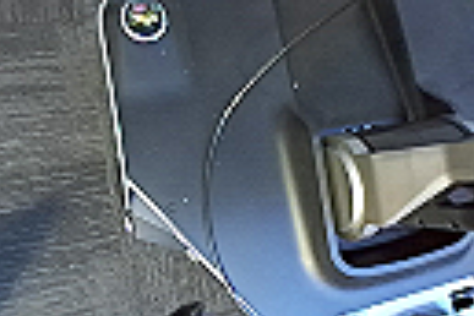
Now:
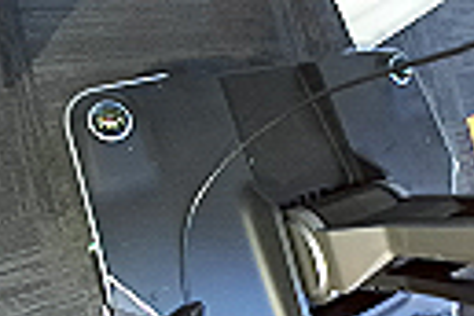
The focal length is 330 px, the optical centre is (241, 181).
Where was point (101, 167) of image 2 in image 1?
[130, 68]
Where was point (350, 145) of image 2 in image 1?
[416, 78]
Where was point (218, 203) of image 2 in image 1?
[251, 122]
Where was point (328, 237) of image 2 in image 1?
[371, 160]
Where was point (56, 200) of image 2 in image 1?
[98, 118]
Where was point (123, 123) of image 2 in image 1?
[157, 22]
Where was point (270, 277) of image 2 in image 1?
[298, 207]
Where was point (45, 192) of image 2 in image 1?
[88, 110]
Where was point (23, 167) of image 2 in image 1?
[69, 82]
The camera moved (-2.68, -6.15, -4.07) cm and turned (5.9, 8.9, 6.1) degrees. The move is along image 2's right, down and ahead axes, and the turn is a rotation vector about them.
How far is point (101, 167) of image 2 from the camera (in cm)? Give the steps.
In image 1: (130, 68)
Lens distortion: small
Corrected for the turn = (130, 68) rotated by (-5.9, -8.9, -6.1) degrees = (63, 114)
Parallax in y = 114 − 167 = -53 px
Pixels from centre = 114 − 181 = -67 px
Depth = (focal length × move down − pixels from centre × move ahead) / parallax = (330 × (-6.15) − (-67) × (-4.07)) / (-53) = (-2029.5 − 272.69) / (-53) = -2302.19 / (-53) = 43.4 cm
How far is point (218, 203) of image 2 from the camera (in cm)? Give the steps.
In image 1: (251, 122)
Lens distortion: small
Corrected for the turn = (251, 122) rotated by (-5.9, -8.9, -6.1) degrees = (195, 158)
Parallax in y = 158 − 203 = -45 px
Pixels from centre = 158 − 181 = -23 px
Depth = (focal length × move down − pixels from centre × move ahead) / parallax = (330 × (-6.15) − (-23) × (-4.07)) / (-45) = (-2029.5 − 93.61) / (-45) = -2123.11 / (-45) = 47.2 cm
